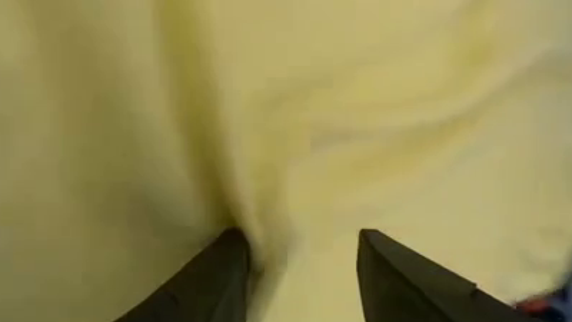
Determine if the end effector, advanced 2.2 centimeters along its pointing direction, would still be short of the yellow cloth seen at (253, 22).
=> yes
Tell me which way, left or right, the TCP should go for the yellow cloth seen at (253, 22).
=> left
